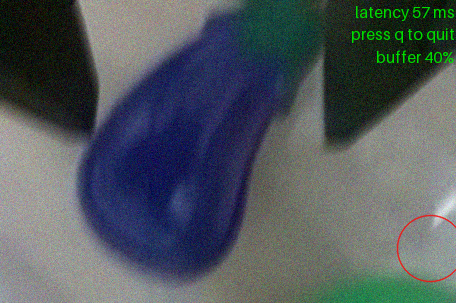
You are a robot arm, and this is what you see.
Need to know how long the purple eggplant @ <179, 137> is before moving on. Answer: 6.7 cm
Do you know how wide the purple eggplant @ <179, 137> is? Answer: 3.1 cm
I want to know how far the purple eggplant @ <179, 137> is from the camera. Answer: 13.4 cm
